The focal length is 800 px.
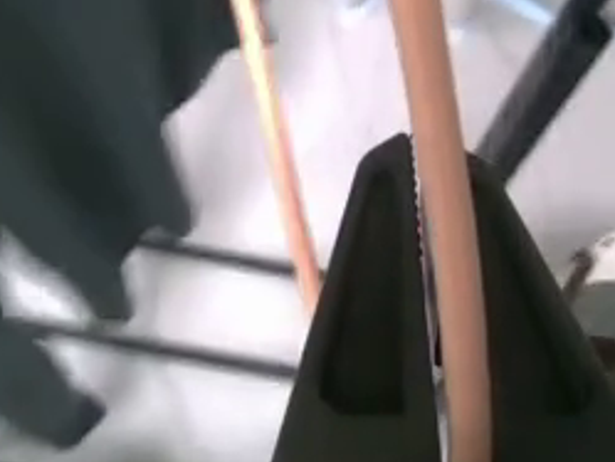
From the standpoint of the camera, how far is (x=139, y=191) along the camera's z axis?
2.267 ft

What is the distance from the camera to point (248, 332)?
111.8cm

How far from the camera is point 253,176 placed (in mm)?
1208

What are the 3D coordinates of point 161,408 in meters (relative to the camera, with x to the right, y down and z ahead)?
(-0.189, 0.232, 1.069)

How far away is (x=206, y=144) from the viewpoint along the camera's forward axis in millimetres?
1218

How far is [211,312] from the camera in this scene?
3.681 ft

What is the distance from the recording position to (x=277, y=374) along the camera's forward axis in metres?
1.096

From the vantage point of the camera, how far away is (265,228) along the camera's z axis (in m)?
1.180

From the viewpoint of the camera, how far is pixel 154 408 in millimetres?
1067

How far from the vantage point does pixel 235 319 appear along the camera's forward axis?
1.123m
